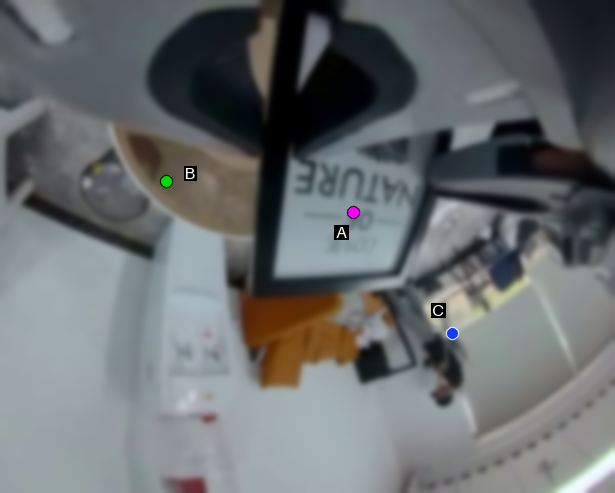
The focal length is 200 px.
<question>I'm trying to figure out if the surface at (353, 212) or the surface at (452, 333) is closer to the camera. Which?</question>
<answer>surface at (353, 212)</answer>
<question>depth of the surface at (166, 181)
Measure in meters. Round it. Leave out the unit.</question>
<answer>0.38</answer>
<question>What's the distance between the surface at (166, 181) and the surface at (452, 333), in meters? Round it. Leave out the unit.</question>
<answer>3.14</answer>
